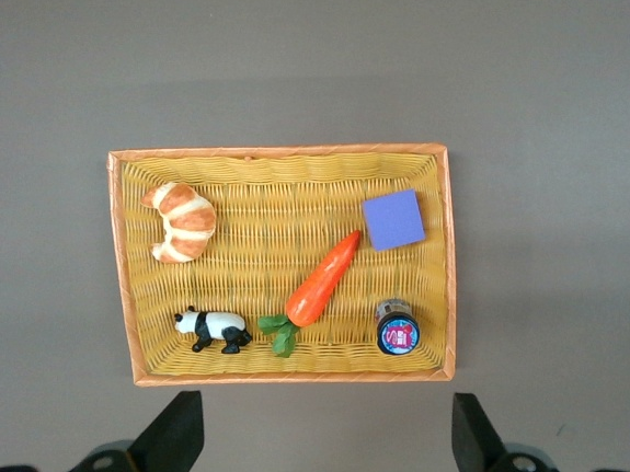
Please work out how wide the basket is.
The width across the basket works out to 27.5 cm.
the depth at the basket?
From the lens, the basket is about 55.0 cm away.
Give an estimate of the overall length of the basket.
Measured end to end, the basket is approximately 39.4 cm.
